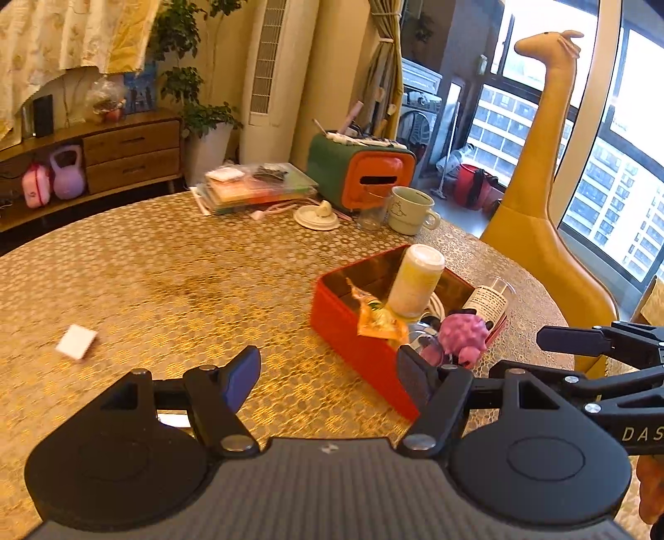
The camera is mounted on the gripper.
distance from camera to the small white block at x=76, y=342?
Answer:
Around 0.252 meters.
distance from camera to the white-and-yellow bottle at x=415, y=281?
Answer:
Around 0.308 meters.
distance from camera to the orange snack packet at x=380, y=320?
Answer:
Around 0.296 meters.
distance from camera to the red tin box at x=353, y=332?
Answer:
Around 0.302 meters.
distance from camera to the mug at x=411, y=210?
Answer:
Around 0.550 meters.
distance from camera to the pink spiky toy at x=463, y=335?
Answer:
Around 0.269 meters.
